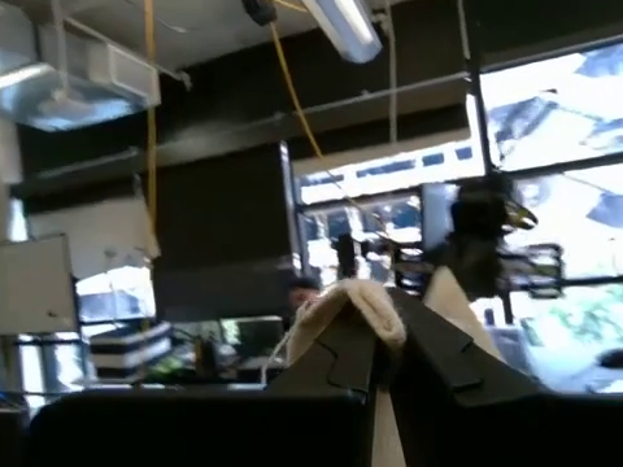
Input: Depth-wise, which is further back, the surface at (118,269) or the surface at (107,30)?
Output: the surface at (118,269)
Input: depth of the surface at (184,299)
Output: approximately 3.56 m
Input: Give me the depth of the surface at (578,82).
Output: approximately 2.62 m
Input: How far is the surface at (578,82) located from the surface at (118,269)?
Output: approximately 3.85 m
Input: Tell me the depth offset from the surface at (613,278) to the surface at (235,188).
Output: approximately 0.86 m
